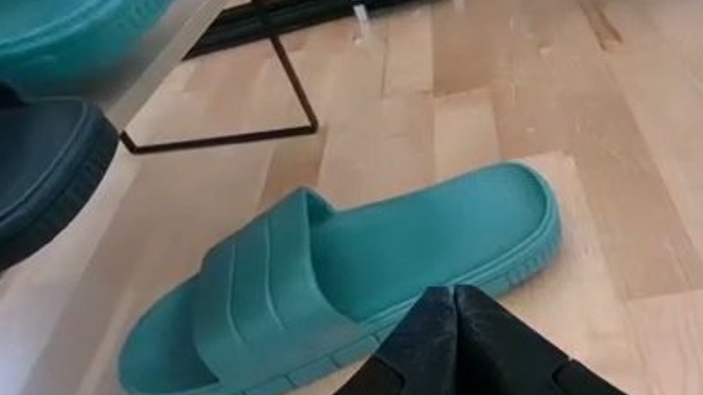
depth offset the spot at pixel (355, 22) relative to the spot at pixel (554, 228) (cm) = 35.5
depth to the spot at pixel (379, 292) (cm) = 32.6
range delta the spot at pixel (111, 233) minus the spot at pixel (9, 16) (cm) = 21.7
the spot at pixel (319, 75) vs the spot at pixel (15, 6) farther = spot at pixel (319, 75)
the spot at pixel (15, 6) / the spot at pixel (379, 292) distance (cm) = 23.8
